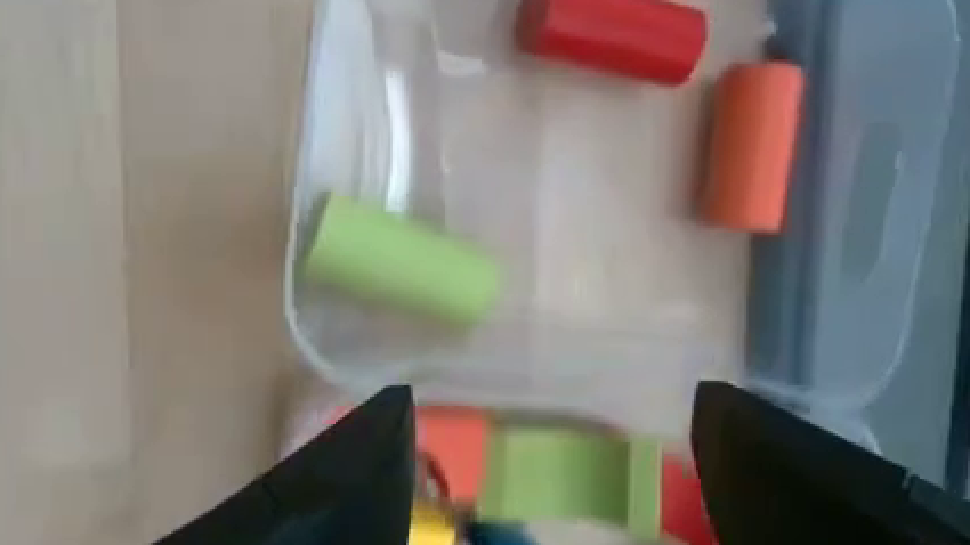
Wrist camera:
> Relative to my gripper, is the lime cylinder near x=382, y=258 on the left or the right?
left
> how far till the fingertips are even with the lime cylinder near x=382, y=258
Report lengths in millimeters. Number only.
126
